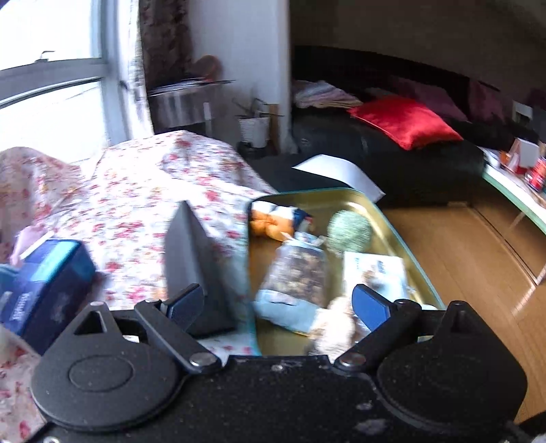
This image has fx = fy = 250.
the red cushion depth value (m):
0.916
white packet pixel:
(375, 269)
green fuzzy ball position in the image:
(350, 230)
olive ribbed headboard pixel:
Not found.
